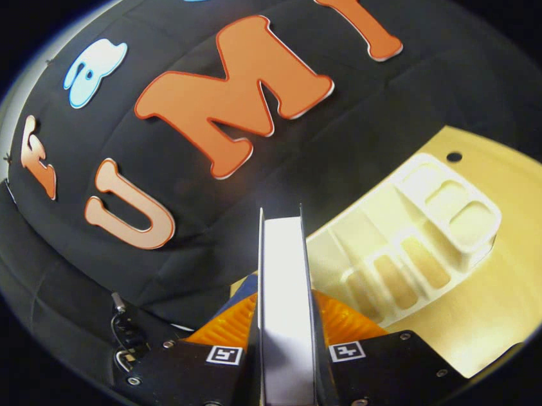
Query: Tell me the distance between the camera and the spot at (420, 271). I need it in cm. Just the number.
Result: 34.5
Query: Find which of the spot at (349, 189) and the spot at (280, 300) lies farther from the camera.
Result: spot at (349, 189)
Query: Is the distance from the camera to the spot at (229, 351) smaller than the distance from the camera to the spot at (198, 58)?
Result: Yes.
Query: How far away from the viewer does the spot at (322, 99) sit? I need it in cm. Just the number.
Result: 42.1
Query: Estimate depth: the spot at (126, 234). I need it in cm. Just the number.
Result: 50.6
